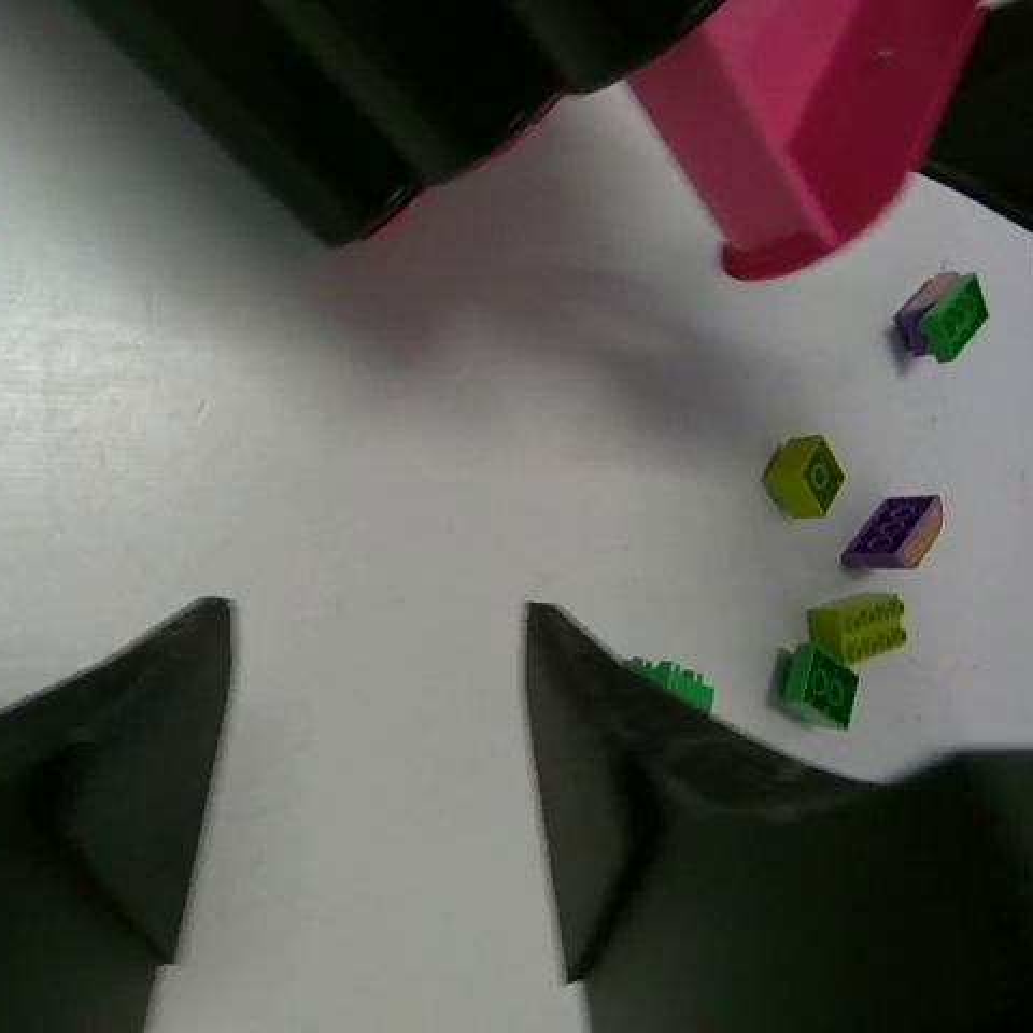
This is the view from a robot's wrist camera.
<question>the yellow-green lego at (859, 629) how wide
A: 0.035 m
B: 0.063 m</question>
<answer>A: 0.035 m</answer>
<question>What is the true 3D distance from the dark green lego at (950, 323) to the yellow-green lego at (859, 629)?
A: 0.422 m
B: 1.748 m
C: 0.859 m
D: 0.208 m</question>
<answer>D: 0.208 m</answer>
